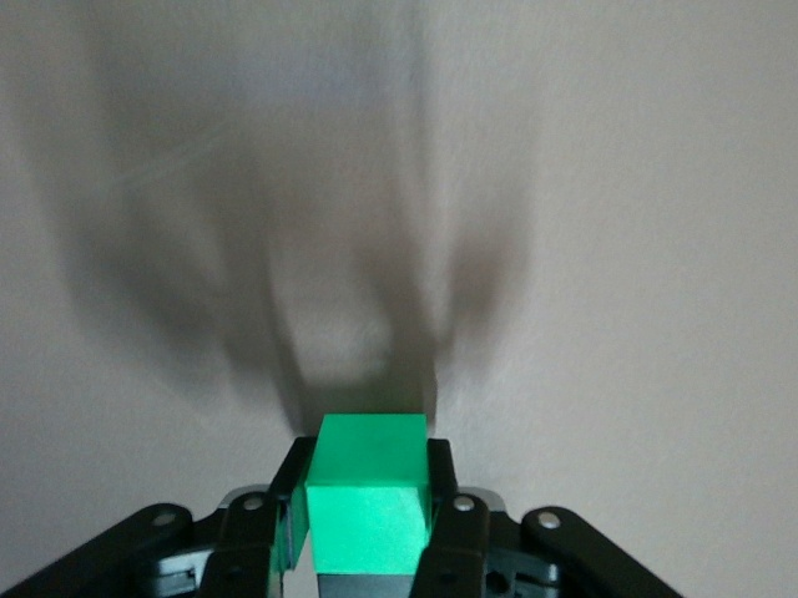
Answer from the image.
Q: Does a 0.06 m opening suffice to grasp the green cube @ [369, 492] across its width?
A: yes
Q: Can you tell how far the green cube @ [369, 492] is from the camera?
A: about 13.0 cm
